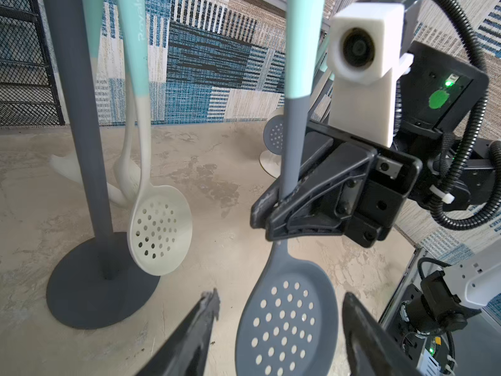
Operator: The cream skimmer near (158, 226), relative to the gripper: left side or right side?
Robot: left
Operator: In the approach direction, what's the distance between the fingertips and the cream skimmer near (158, 226)?
Robot: 15.1 cm
